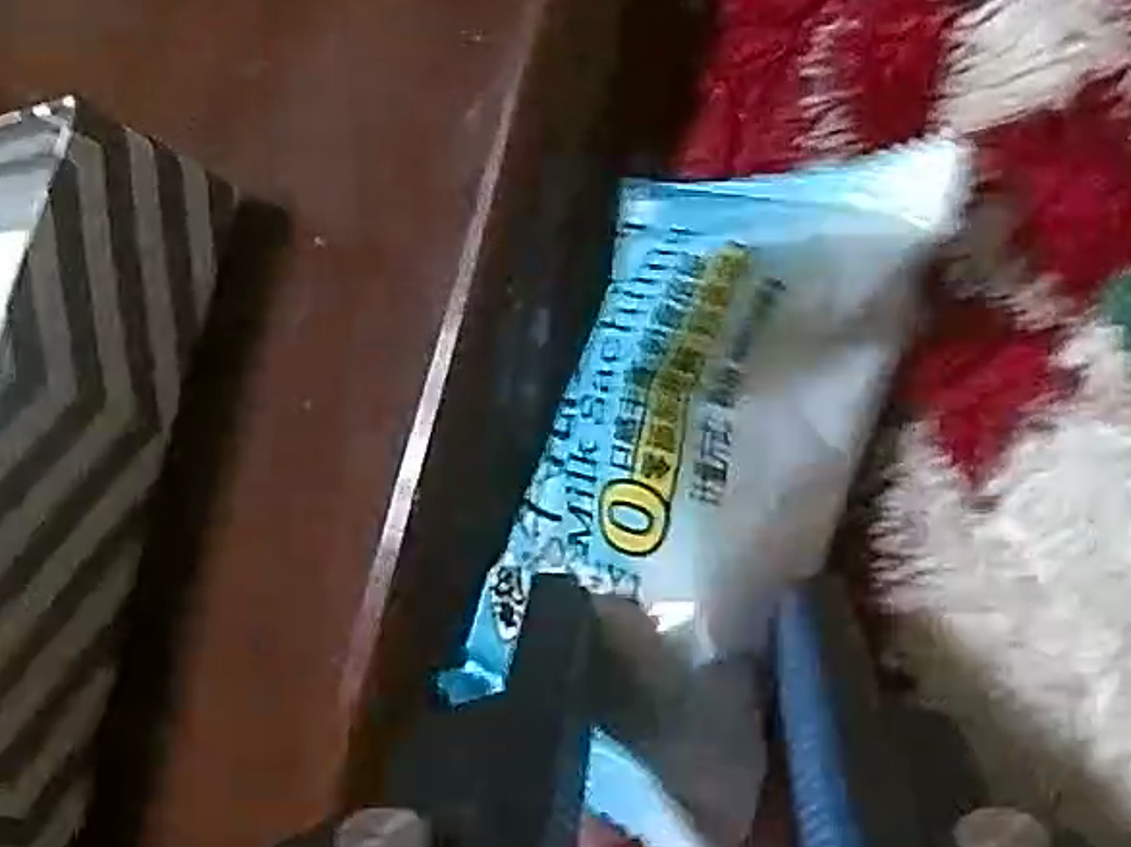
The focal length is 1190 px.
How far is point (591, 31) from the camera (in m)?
0.171
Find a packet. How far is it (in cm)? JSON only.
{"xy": [763, 305], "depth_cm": 12.1}
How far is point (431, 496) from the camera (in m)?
0.153
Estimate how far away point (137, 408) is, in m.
0.177
